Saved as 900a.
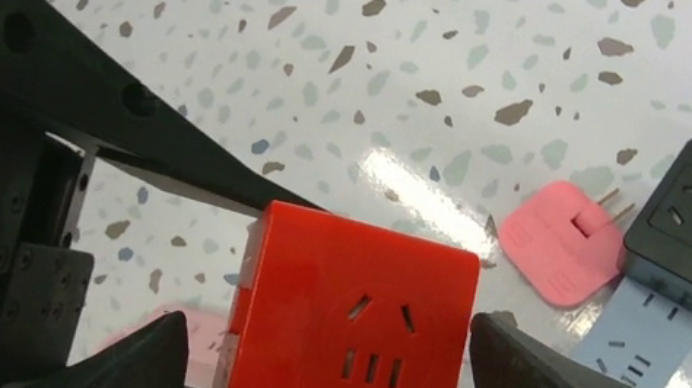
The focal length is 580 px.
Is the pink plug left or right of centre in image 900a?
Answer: Right.
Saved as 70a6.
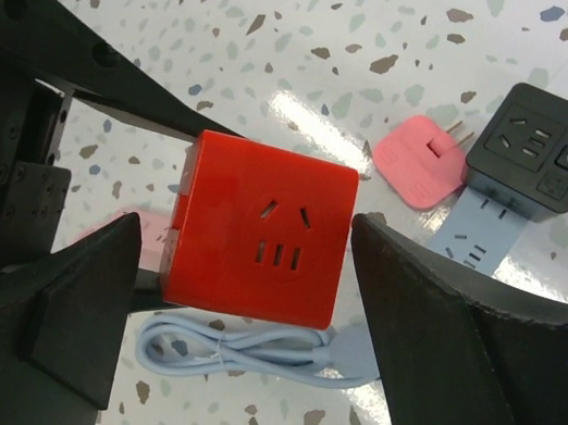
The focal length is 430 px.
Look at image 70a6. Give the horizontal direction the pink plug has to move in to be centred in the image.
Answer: Left.
